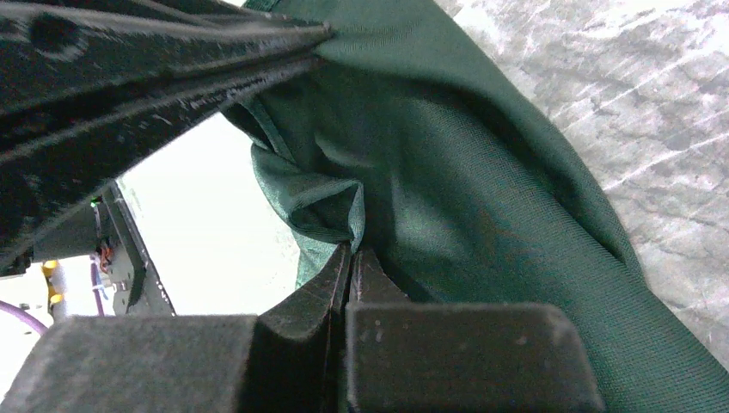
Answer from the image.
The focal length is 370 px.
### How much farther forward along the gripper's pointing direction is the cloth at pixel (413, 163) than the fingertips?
1.5 cm.

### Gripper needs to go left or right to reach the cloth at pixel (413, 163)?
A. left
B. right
B

